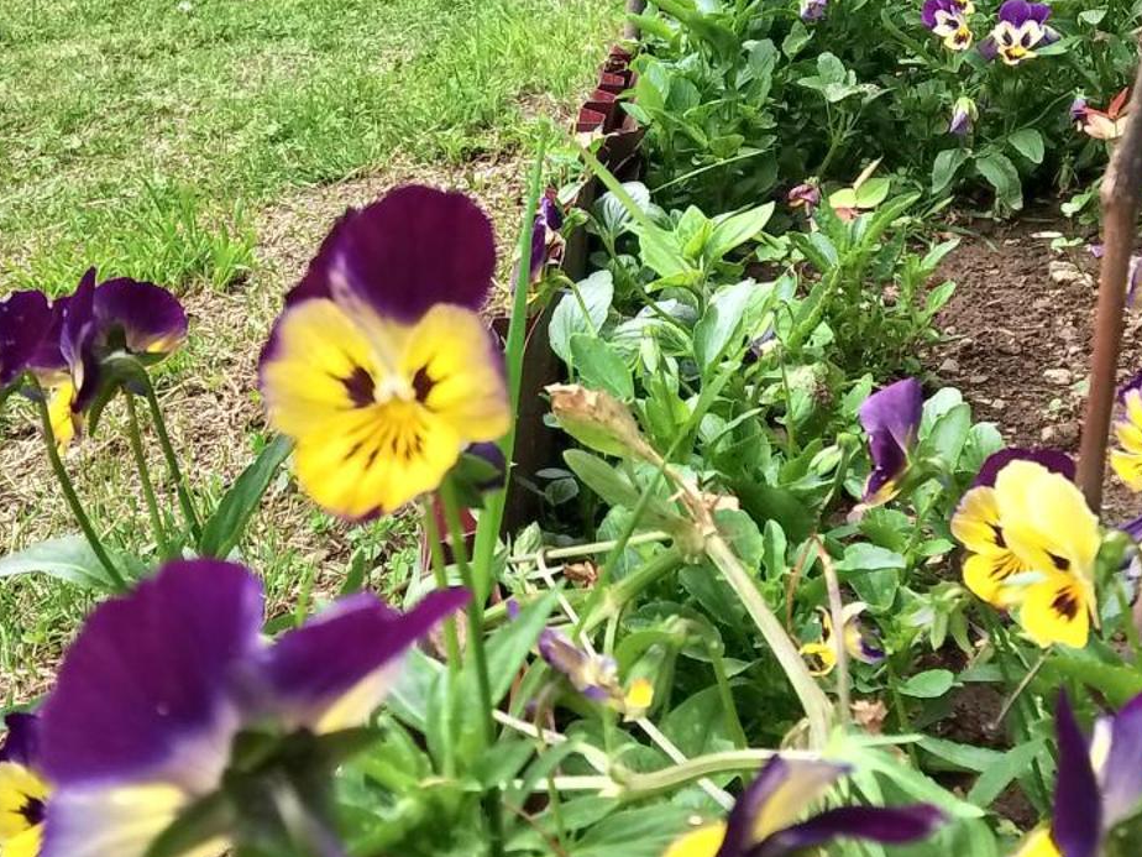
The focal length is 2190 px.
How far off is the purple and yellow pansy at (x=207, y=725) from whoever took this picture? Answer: It's roughly 19.7 centimetres from the lens.
